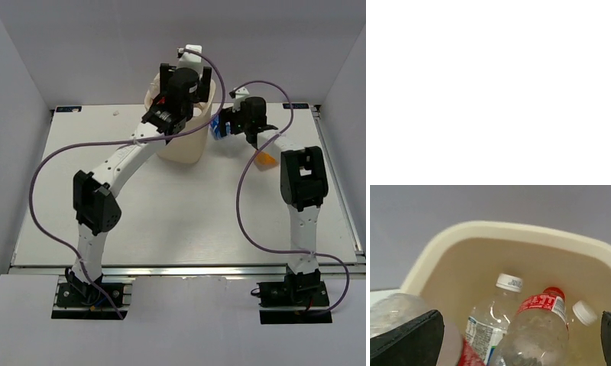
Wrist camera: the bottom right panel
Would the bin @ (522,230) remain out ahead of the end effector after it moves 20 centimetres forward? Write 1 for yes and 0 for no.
0
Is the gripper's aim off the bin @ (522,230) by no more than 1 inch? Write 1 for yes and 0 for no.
0
